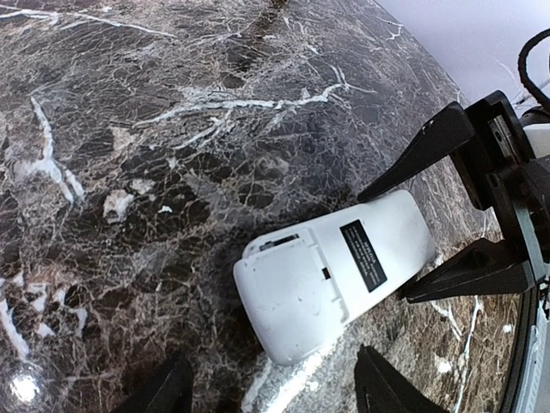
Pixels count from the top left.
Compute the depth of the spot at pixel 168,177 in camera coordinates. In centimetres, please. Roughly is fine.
14 centimetres
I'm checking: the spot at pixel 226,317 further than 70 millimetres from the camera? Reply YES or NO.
YES
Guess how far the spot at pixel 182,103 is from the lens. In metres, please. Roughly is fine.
0.16 metres
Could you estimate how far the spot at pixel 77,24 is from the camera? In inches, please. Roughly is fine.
6 inches
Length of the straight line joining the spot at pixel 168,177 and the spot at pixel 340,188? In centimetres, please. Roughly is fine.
11 centimetres
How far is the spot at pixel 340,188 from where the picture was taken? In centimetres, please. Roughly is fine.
19 centimetres
